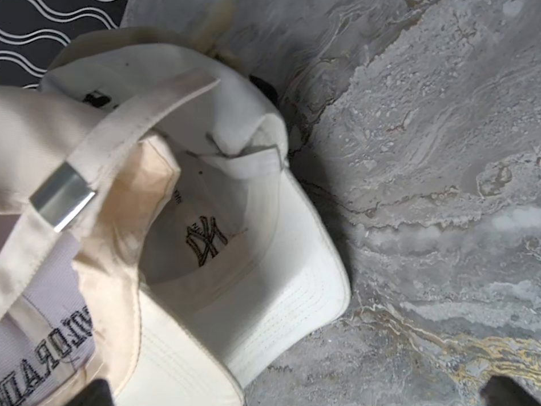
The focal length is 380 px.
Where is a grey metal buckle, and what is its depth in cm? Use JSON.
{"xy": [60, 198], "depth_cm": 15.5}
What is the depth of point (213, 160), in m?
0.291
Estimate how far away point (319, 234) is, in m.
0.275
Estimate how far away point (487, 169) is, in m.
0.239
